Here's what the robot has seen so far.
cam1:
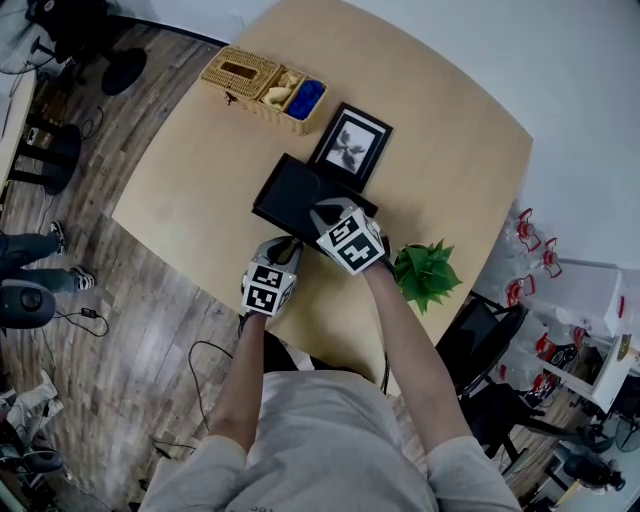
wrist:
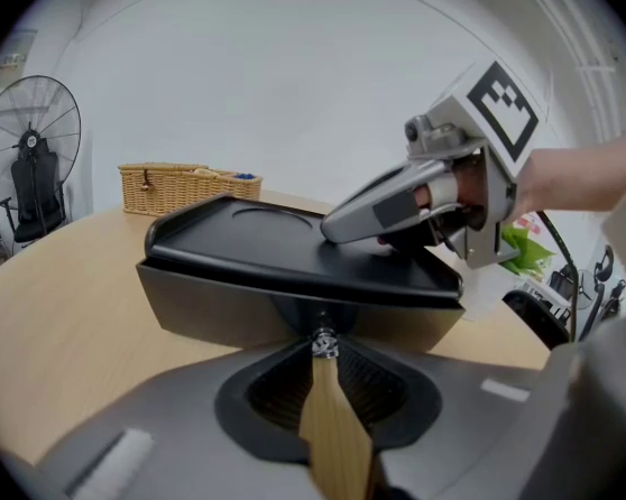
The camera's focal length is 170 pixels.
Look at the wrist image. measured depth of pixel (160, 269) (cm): 10.0
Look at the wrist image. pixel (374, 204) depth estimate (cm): 10.9
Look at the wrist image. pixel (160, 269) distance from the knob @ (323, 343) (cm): 12.9
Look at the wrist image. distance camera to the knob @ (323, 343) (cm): 10.5
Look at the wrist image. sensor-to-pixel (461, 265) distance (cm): 19.7
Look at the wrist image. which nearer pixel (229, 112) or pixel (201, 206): pixel (201, 206)
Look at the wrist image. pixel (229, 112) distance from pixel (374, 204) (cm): 88.2
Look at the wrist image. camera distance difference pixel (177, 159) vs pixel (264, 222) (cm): 52.4
